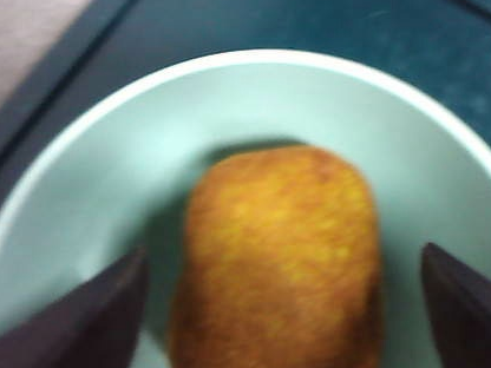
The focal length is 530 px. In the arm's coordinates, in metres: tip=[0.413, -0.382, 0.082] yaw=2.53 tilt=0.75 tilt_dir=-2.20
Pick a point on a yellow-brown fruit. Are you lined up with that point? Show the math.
Yellow-brown fruit: pixel (280, 297)
Going straight down, the gripper lands at: (290, 261)
Offset right in the image ≈ -0.002 m
Offset up in the image ≈ -0.009 m
Image right, in the arm's axes = (cos(yaw), sin(yaw)) = (cos(2.53), sin(2.53)) = (-0.819, 0.574)
Image up, in the arm's axes = (-sin(yaw), cos(yaw)) = (-0.574, -0.819)
Move = offset right × image right + offset up × image up = -0.002 × (-0.819, 0.574) + (-0.009) × (-0.574, -0.819) = (0.007, 0.006) m
Target = tip + move = (0.413, -0.382) + (0.007, 0.006) = (0.420, -0.376) m
Distance to move = √(0.007² + 0.006²) = 0.009 m
Lined up (within 0.02 m)? 0.009 < 0.02, so yes
